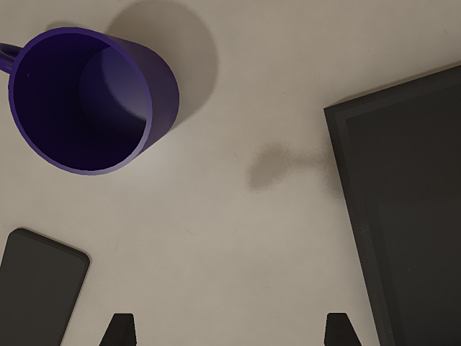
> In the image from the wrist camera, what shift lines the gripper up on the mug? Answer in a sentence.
Correction is 11.3 centimetres to the left and 9.2 centimetres up.
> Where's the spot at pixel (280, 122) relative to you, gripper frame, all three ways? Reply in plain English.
4.1 centimetres to the right, 7.4 centimetres up and 13.9 centimetres forward from the fingertips.
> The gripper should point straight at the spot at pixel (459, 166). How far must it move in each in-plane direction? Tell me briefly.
18.7 centimetres to the right and 3.9 centimetres up, roughly.
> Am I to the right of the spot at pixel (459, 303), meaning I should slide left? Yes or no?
no
